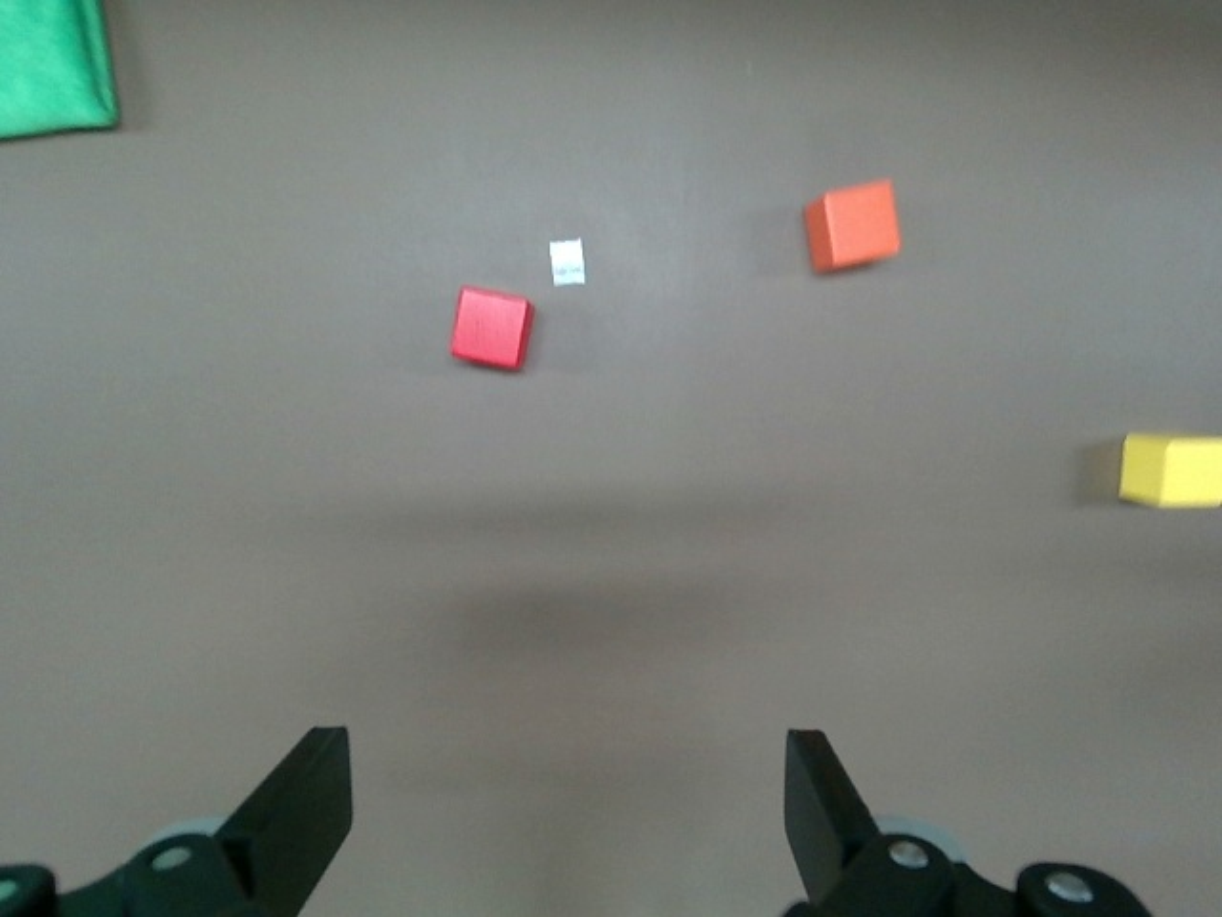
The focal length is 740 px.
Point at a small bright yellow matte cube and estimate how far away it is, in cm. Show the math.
Location: (1173, 472)
Edges: (1170, 434), (1170, 507)
Size in the image = 507 − 434 = 73 px
Physical size ≈ 5.6 cm
Distance from the camera = focal length × physical size / size in the image = 740 × 5.6 / 73 = 56.8 cm
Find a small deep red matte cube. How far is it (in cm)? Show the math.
Location: (493, 319)
Edges: (456, 321), (527, 334)
Size in the image = √((527 − 456)² + (334 − 321)²) = 72 px
Physical size ≈ 5.1 cm
Distance from the camera = focal length × physical size / size in the image = 740 × 5.1 / 72 = 52.4 cm
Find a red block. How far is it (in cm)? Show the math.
Location: (850, 220)
Edges: (808, 235), (896, 217)
Size in the image = √((896 − 808)² + (235 − 217)²) = 90 px
Physical size ≈ 6.2 cm
Distance from the camera = focal length × physical size / size in the image = 740 × 6.2 / 90 = 51.0 cm
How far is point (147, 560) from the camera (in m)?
0.580
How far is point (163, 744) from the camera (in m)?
0.604
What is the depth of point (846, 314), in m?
0.579
